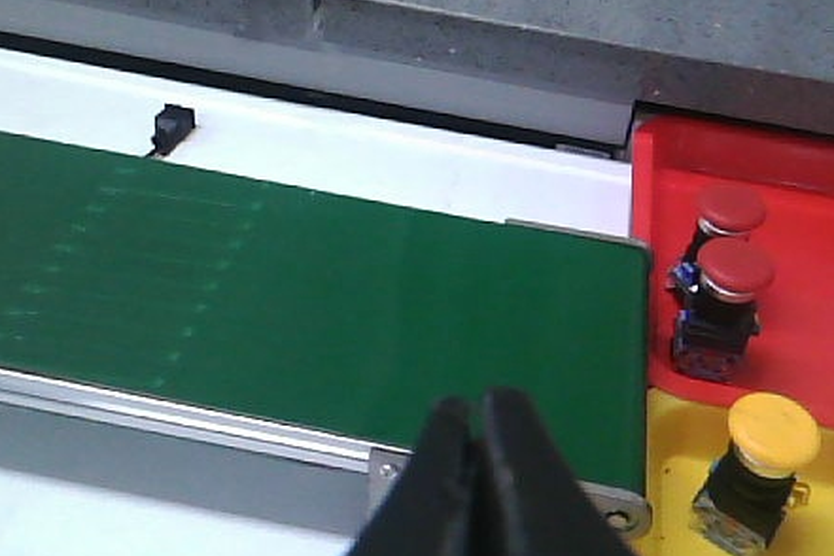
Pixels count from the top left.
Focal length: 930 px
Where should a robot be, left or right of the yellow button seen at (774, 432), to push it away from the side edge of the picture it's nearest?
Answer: Right.
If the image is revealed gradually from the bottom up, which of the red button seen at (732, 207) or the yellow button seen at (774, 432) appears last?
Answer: The red button.
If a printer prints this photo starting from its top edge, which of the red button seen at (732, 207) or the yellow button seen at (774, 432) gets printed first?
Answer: The red button.
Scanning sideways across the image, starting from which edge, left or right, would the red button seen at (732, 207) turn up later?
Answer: Left.
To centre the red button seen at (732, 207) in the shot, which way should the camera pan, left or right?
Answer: Right.
